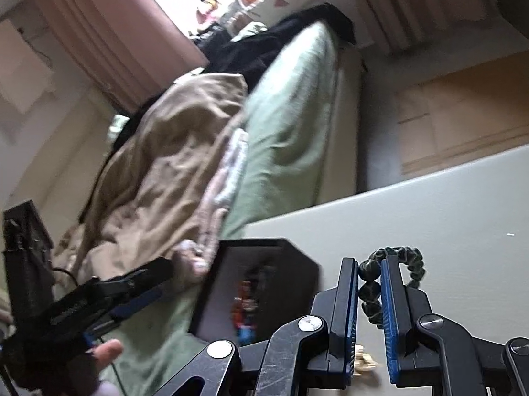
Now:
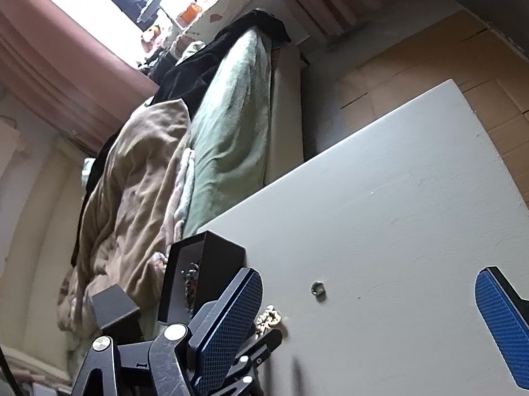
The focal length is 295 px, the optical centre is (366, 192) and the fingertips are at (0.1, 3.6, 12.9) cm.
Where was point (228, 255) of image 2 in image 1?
[301, 270]
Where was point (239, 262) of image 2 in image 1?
[311, 282]
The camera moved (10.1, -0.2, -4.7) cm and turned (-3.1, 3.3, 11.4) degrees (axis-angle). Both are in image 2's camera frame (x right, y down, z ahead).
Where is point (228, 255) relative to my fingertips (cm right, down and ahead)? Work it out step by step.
In image 1: (301, 270)
Lens distortion: too large to triangulate
Depth by eye ≈ 31.3 cm
Right of the camera ≈ -16.2 cm
Down from the camera ≈ 7.4 cm
From the fingertips = (right, down, depth) − fingertips = (-16.2, 7.4, 31.3) − (0.1, 3.6, 12.9) = (-16.3, 3.8, 18.4) cm
Is that point where the fingertips would close? no
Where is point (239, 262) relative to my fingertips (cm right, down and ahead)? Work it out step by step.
In image 1: (311, 282)
Lens distortion: too large to triangulate
Depth by eye ≈ 32.5 cm
Right of the camera ≈ -15.3 cm
Down from the camera ≈ 8.4 cm
From the fingertips = (right, down, depth) − fingertips = (-15.3, 8.4, 32.5) − (0.1, 3.6, 12.9) = (-15.4, 4.8, 19.6) cm
Is that point where the fingertips would close? no
